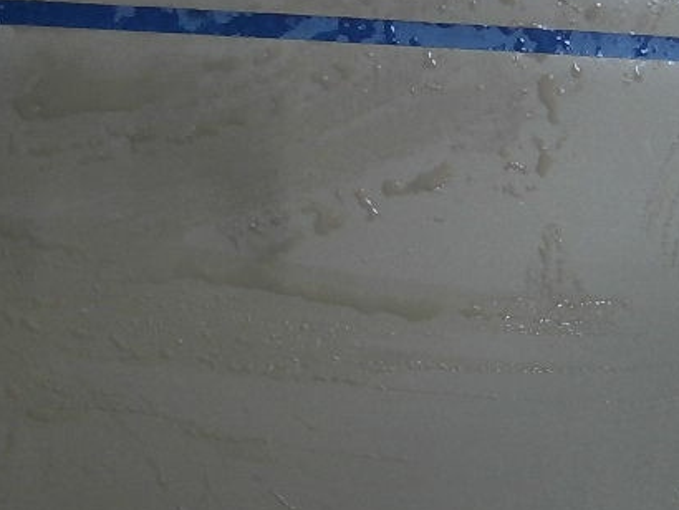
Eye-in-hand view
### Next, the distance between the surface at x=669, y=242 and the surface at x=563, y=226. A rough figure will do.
4 centimeters.

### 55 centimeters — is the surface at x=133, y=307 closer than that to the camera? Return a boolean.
True

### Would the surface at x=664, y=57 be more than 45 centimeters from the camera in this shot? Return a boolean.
False

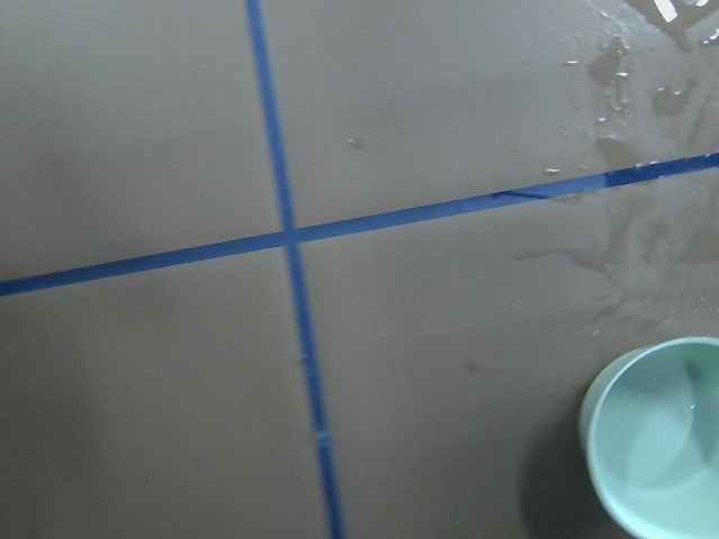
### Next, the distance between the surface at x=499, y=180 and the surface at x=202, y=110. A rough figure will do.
21 centimeters.

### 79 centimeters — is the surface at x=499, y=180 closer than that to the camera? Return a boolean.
True

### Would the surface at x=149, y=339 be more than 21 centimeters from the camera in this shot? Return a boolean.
True

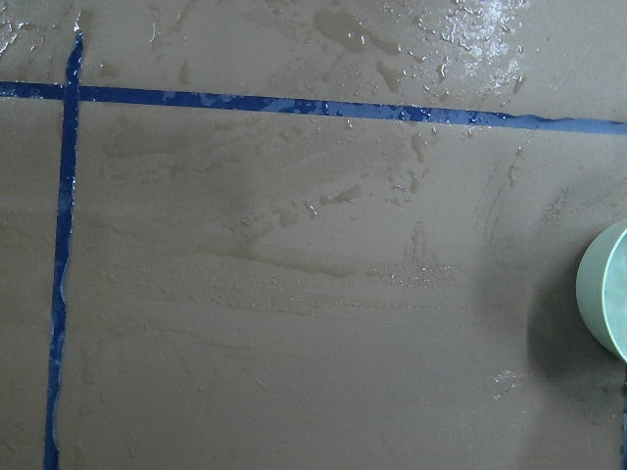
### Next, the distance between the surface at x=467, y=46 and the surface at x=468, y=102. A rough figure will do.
4 centimeters.

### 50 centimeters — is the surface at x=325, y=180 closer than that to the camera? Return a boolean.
True

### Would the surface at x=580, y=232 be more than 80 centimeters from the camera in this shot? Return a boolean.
False

